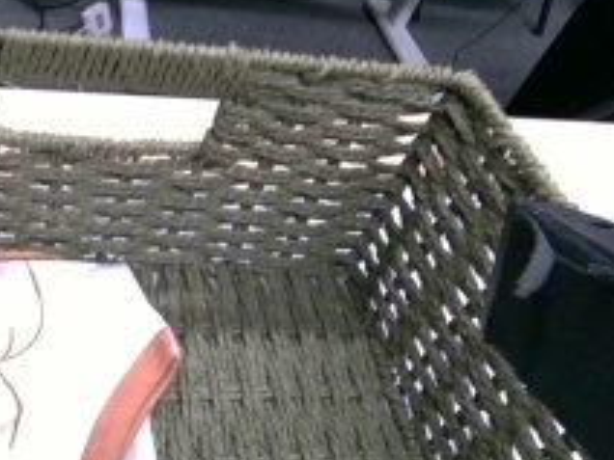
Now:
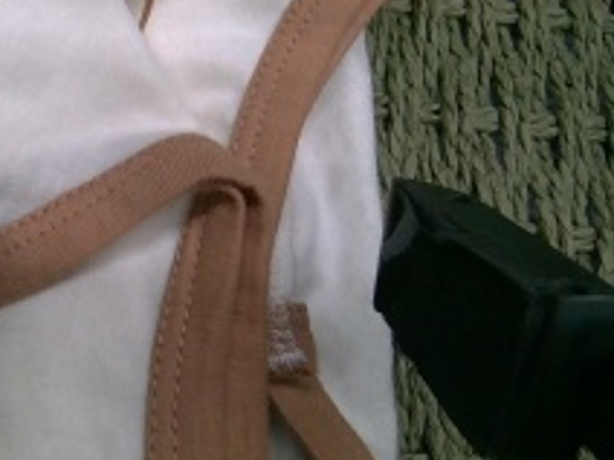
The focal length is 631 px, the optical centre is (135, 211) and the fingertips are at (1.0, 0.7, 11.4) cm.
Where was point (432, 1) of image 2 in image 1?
[189, 392]
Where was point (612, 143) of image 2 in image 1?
out of view
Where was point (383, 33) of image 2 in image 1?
[163, 417]
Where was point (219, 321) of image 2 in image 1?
out of view
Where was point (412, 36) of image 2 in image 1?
[181, 416]
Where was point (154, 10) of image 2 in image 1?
[18, 436]
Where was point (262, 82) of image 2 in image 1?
out of view
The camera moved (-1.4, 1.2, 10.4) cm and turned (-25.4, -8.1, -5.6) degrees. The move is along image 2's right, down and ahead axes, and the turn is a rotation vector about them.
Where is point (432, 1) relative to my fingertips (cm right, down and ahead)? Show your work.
Match in image 1: (189, 392)
Lens distortion: small
With the camera's turn undone = (189, 392) rotated by (25.4, 8.1, 5.6) degrees = (275, 116)
Disparity in x = 275 - 432 = -157 px
Pixels from centre = 275 - 135 = 140 px
Depth = (focal length · move right - pixels from centre · move ahead) / disparity = (631 · (-1.4) - 140 · 10.4) / (-157) = (-883.4 - 1456) / (-157) = -2339.4 / (-157) = 14.9 cm
Right of the camera = (x - centre x) · depth / focal length = (432 - 135) · 14.9 / 631 = 7.0 cm
Down from the camera = (y - centre y) · depth / focal length = (1 - 211) · 14.9 / 631 = -5.0 cm
Offset = (right, down, depth) - fingertips = (7.0, -5.0, 14.9) - (1.0, 0.7, 11.4) = (6.0, -5.7, 3.5) cm
Between the fingers? no
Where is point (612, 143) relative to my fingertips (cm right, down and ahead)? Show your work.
Match in image 1: out of view, so can't triangulate
Estimated depth ≈ 14.1 cm
Right of the camera ≈ 10.8 cm
Down from the camera ≈ -1.6 cm
Offset = (right, down, depth) - fingertips = (10.8, -1.6, 14.1) - (1.0, 0.7, 11.4) = (9.8, -2.3, 2.7) cm
Between the fingers? no
